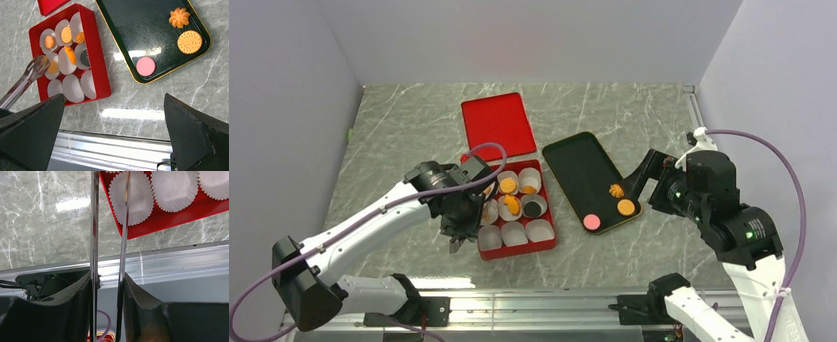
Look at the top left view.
In this image, is the red box near x=100, y=73 less than 20 centimetres from the tips of the fingers? Yes or no?
=> no
Compare the round orange cookie near x=189, y=42 and the black tray near x=142, y=11: which is nearer the fingertips?
=> the round orange cookie
In which lateral direction, left or right, does the pink cookie near x=146, y=66 sit relative to the gripper?
=> right
Along the approach vector, what's the offset from the TCP to the pink cookie near x=146, y=66?
=> 19.6 centimetres
